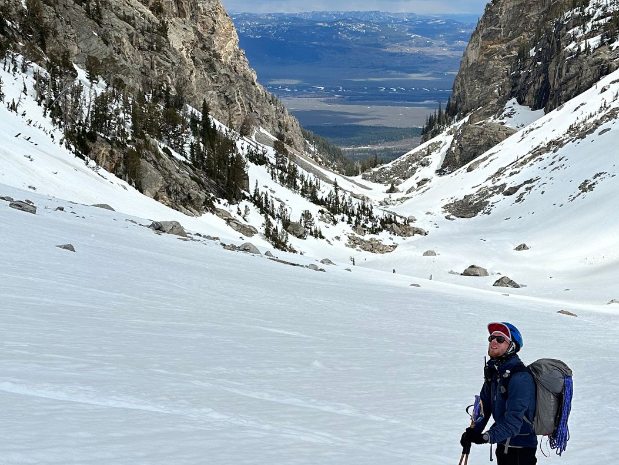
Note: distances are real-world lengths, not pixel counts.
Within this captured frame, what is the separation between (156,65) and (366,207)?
2638 cm

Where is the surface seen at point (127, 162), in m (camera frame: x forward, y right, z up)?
(44.11, -11.74, 4.55)

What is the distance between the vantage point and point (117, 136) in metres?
46.0

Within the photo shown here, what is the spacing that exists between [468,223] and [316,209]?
19705 millimetres

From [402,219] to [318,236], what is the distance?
22.7 m

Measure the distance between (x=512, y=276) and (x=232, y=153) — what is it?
2880 centimetres

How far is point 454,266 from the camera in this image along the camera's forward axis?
160ft

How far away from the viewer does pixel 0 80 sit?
41943 mm

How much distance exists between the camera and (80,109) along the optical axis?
45436 millimetres

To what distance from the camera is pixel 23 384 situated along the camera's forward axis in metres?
7.24

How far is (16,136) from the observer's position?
118ft

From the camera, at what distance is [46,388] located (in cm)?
726

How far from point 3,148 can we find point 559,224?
43.5 metres

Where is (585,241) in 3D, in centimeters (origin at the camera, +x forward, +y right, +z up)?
(4842, 2107, -67)

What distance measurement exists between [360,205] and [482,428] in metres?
70.2

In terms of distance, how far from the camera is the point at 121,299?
13199 mm

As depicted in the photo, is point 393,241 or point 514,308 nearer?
point 514,308

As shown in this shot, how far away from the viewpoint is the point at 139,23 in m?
65.5

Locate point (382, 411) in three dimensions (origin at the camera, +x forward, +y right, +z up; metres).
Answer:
(9.37, 1.08, -2.59)
